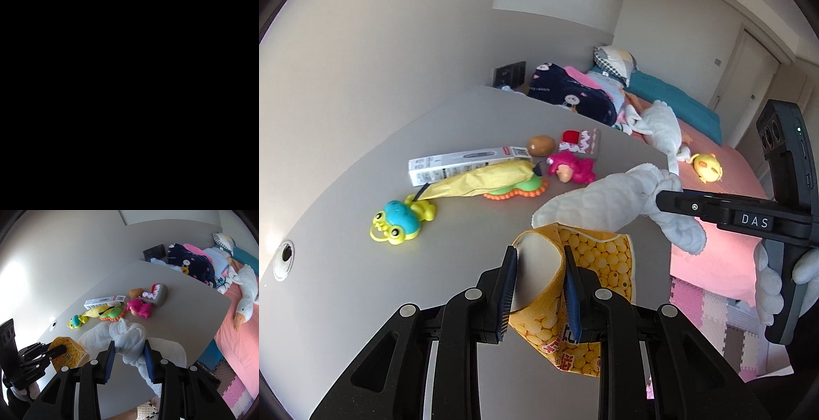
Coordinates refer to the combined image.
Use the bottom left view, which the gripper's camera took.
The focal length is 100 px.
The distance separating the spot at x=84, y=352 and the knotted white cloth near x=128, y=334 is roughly 3.5 inches.
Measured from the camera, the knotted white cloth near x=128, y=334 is 4.2 inches away.
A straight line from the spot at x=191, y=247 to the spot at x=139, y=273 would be 16.6 inches long.
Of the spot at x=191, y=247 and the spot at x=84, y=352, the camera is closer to the spot at x=84, y=352.
